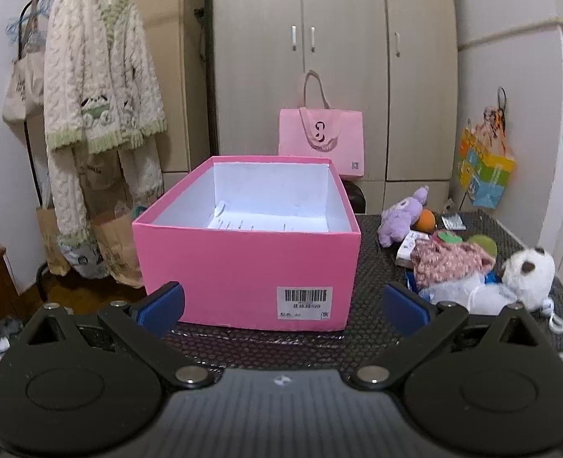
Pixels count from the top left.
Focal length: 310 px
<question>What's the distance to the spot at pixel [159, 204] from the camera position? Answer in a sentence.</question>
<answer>The spot at pixel [159, 204] has a depth from the camera of 31.8 cm.</answer>
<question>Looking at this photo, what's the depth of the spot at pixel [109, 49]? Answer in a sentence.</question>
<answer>From where the picture was taken, the spot at pixel [109, 49] is about 86.1 cm away.</answer>
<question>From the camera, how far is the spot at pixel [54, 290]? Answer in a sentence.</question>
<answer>The distance from the camera to the spot at pixel [54, 290] is 130.7 cm.</answer>
